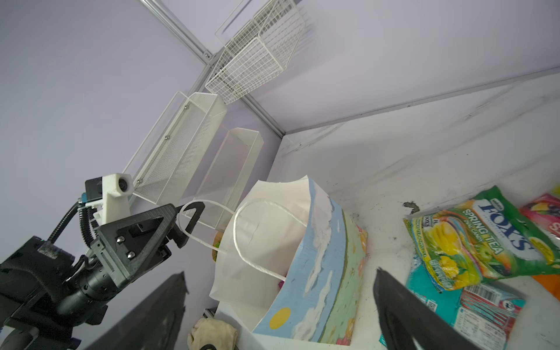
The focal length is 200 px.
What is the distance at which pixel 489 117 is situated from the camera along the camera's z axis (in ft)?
1.325

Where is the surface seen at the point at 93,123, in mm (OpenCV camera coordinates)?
(-475, -113, 507)

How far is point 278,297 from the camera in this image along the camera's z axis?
238 millimetres

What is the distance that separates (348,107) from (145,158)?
658 mm

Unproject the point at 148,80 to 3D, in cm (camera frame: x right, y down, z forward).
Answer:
(-38.6, -25.1, 58.9)

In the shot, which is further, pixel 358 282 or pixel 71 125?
pixel 71 125

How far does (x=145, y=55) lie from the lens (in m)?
0.585

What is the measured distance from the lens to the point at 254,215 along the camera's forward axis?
39.2cm

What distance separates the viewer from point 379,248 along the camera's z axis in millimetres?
425

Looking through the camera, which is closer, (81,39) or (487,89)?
(487,89)

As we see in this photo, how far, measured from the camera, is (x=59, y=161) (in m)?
0.466

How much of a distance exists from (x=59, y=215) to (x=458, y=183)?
0.884 m

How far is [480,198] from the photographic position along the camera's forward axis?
33.9 centimetres

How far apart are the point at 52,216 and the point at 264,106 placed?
703mm

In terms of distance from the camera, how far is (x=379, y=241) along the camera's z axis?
16.98 inches

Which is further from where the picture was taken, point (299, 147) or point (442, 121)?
point (299, 147)

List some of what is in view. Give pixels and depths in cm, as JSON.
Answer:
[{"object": "green-yellow packet", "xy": [472, 239], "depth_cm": 30.4}]
